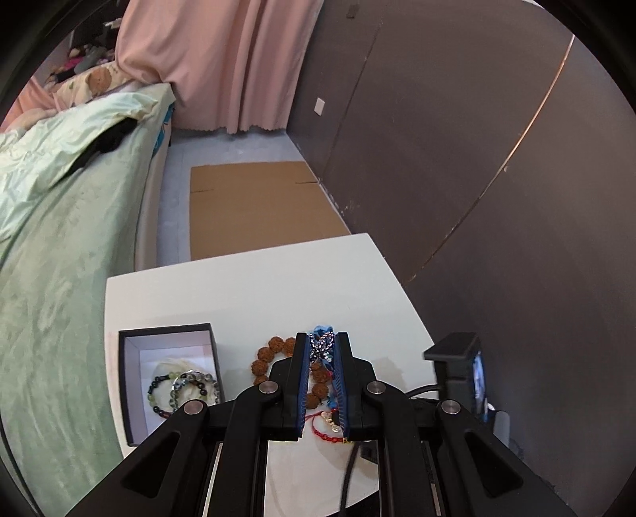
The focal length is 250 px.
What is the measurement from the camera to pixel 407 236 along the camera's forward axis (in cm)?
81.5

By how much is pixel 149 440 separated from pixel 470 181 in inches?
29.36

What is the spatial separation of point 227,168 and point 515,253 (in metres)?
1.354

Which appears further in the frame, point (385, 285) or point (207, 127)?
point (207, 127)

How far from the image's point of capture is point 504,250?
19.52 inches

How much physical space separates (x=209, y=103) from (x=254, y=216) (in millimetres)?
907

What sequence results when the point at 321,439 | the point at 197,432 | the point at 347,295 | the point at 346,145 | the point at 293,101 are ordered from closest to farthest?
1. the point at 197,432
2. the point at 321,439
3. the point at 347,295
4. the point at 346,145
5. the point at 293,101

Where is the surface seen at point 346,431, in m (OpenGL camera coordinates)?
(0.009, -0.049, -0.067)

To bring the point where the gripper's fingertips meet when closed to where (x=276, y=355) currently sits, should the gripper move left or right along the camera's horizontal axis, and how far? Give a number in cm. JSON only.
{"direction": "left", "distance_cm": 5.1}

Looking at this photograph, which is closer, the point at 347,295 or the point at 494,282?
the point at 347,295

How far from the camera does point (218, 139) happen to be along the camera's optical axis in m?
1.353

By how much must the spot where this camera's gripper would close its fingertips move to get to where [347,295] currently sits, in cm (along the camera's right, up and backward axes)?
(4.1, 0.7, -22.4)

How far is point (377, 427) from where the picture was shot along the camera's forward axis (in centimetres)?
6.4

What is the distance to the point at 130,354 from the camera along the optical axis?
0.197m

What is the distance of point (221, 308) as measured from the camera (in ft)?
0.965

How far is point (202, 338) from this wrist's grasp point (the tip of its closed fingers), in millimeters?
170

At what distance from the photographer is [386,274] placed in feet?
1.299

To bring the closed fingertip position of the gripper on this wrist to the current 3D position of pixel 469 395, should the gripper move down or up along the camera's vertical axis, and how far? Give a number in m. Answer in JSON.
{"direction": "down", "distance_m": 0.048}

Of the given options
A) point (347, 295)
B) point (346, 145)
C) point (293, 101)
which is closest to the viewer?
point (347, 295)

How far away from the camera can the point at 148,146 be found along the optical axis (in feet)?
1.860

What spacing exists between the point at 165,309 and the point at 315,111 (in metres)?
1.352

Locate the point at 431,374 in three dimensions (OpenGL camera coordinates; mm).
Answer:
(161, -142, -308)

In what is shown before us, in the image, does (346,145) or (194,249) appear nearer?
(194,249)

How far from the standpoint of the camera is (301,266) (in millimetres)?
365

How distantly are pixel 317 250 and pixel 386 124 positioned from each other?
2.284 ft

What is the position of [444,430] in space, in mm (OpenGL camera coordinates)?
(37, -46, -55)
